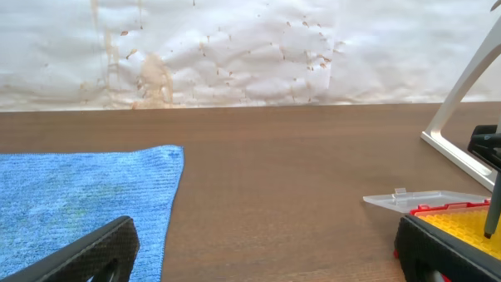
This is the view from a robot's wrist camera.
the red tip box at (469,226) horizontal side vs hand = Right.
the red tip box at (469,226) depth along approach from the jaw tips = 5.2 in.
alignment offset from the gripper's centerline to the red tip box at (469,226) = 7.6 in to the right, then 4.8 in down.
